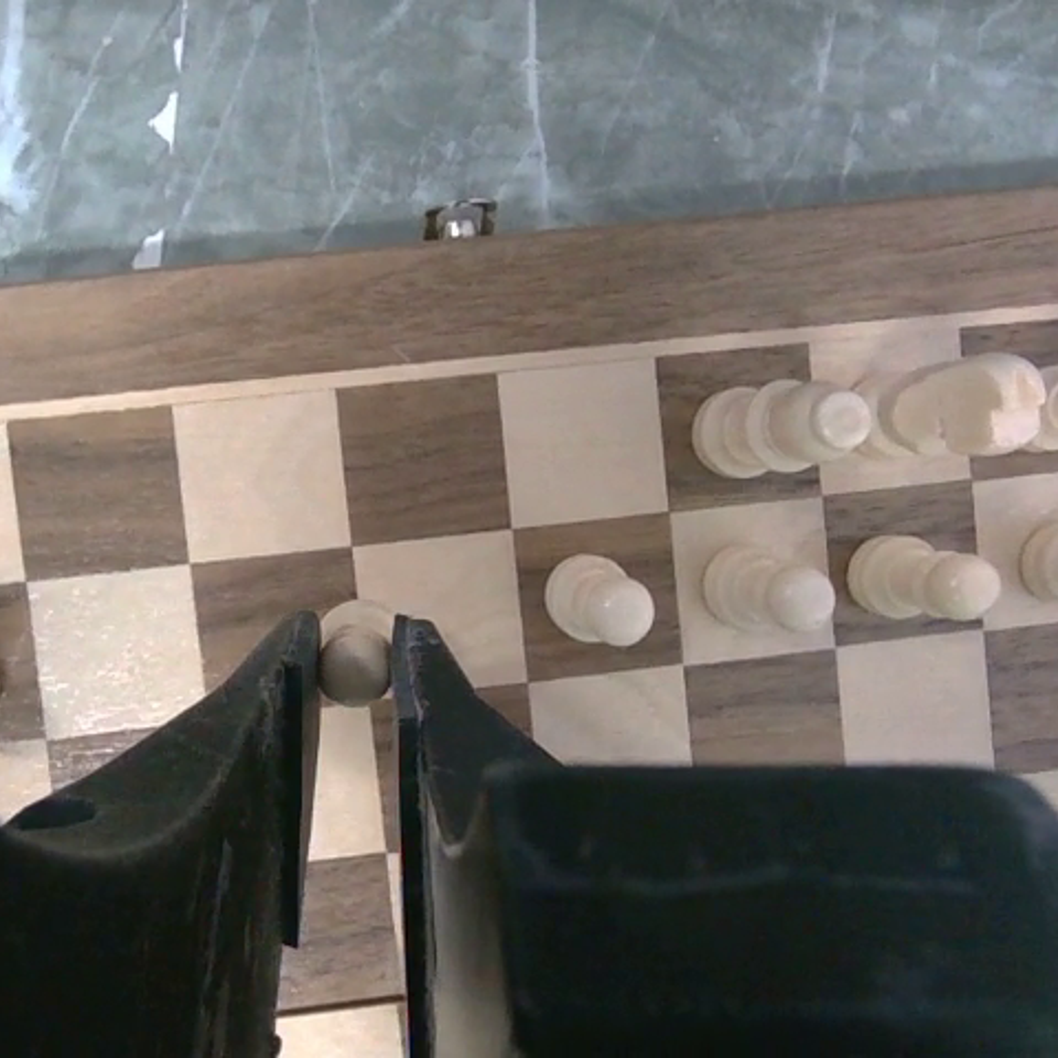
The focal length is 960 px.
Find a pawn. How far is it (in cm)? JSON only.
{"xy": [907, 578], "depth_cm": 17.4}
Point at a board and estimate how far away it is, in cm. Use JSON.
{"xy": [95, 468], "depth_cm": 17.8}
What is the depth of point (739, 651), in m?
0.186
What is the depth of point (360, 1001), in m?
0.185
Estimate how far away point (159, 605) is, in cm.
18.0
